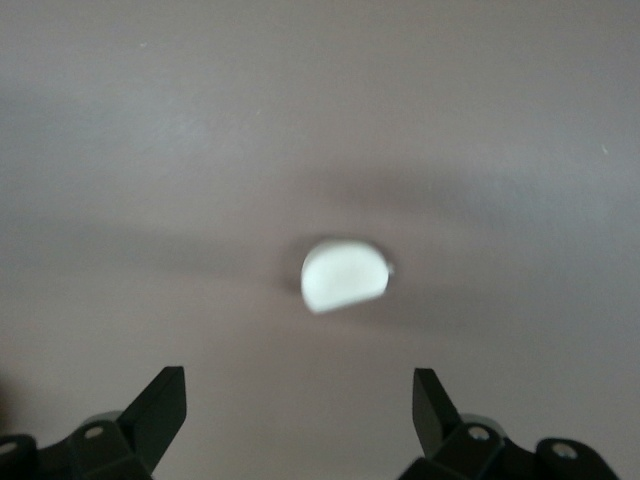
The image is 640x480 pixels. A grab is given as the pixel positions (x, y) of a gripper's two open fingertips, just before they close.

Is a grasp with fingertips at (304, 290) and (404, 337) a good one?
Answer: No

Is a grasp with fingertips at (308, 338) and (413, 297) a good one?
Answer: No

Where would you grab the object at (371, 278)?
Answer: [[328, 228], [352, 304]]

